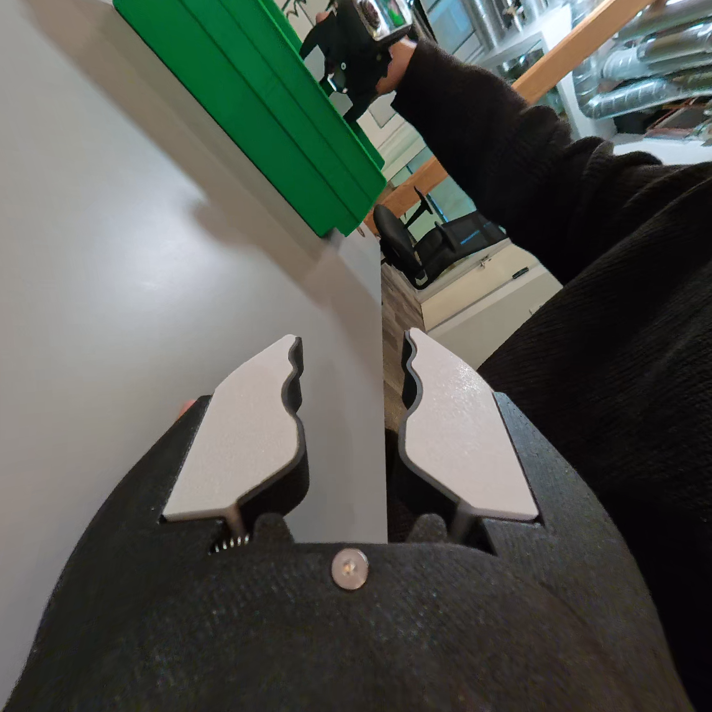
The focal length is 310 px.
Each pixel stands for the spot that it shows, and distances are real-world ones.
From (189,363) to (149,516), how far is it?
0.334ft

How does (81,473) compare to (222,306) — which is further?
(222,306)

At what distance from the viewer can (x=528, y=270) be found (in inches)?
114.84

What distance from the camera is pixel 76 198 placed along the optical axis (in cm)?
14.9

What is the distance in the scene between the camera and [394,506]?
9.68 inches

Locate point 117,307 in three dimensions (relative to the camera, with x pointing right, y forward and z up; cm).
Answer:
(-10.6, 13.6, 2.1)

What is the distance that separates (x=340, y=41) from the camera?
0.354 meters

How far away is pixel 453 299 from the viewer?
12.129ft

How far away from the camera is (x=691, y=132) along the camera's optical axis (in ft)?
8.233

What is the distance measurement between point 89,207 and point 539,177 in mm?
429

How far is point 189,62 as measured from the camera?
0.957 ft

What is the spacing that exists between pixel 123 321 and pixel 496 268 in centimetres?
396.4

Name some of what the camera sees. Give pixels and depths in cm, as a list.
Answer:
- black sleeve (505, 130): 37.5 cm
- black office chair (405, 245): 202.3 cm
- grey table (107, 269): 14.2 cm
- pale cabinet (485, 301): 307.3 cm

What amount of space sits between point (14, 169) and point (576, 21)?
4.417 m

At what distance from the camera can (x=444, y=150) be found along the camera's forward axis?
424 millimetres

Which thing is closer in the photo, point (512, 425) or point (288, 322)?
point (512, 425)

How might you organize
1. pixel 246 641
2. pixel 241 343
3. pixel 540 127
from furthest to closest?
pixel 540 127, pixel 241 343, pixel 246 641

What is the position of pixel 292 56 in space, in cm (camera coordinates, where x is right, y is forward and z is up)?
(-5.7, 27.8, 26.8)
